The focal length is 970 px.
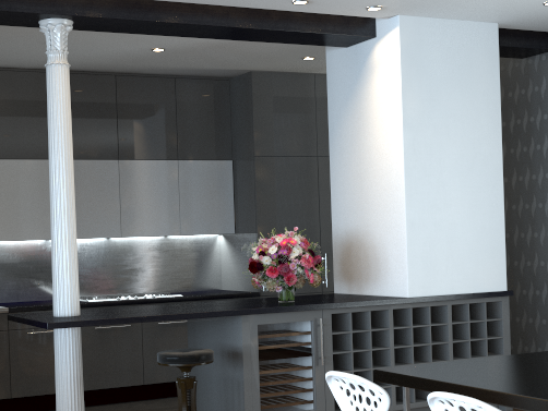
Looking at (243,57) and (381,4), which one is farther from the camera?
(243,57)

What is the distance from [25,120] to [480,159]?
3.91 meters

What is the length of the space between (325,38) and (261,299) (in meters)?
2.04

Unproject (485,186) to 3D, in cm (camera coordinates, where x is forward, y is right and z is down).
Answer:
(752, 160, -14)

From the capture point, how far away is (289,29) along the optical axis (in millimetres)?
7063

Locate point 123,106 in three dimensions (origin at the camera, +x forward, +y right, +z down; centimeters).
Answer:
(895, -139, -92)

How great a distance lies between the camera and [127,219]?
890cm

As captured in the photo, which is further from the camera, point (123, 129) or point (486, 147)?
point (123, 129)

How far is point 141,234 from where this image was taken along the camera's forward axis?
897cm

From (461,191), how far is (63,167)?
2991 mm

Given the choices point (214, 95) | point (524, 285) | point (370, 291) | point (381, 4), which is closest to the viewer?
point (381, 4)

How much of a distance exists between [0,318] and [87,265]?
1362 mm

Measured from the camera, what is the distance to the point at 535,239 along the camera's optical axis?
28.0 ft

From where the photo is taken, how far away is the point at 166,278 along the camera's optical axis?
31.1ft

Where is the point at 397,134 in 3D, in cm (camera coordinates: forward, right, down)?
(721, 90, -52)

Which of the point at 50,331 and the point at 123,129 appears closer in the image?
the point at 50,331

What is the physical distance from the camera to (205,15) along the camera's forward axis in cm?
674

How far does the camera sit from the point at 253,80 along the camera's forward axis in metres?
9.16

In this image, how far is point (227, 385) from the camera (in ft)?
21.9

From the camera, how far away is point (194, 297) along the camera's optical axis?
28.6 ft

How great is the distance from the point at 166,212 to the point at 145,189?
0.30 metres

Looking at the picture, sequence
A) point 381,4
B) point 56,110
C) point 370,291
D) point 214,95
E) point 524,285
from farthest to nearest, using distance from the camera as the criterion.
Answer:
1. point 214,95
2. point 524,285
3. point 370,291
4. point 381,4
5. point 56,110

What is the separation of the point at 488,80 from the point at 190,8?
7.92ft
